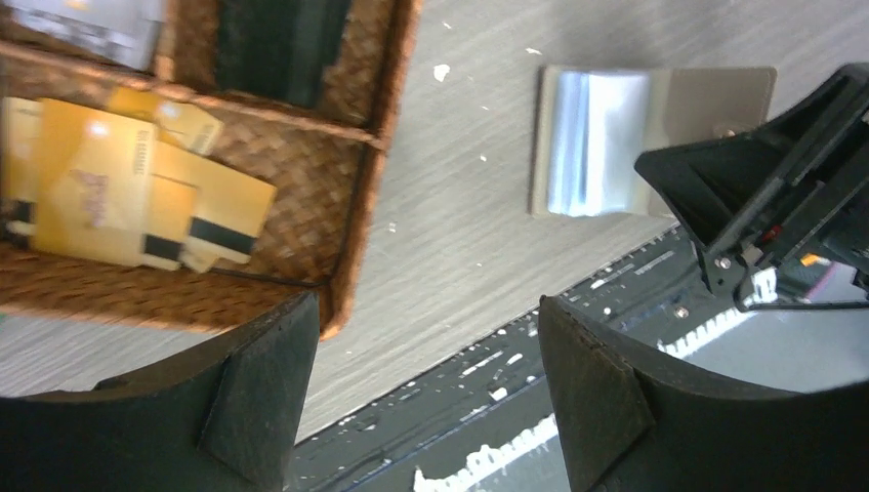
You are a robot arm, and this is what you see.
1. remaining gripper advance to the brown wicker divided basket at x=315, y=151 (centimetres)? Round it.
14 cm.
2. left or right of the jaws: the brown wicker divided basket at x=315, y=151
Left.
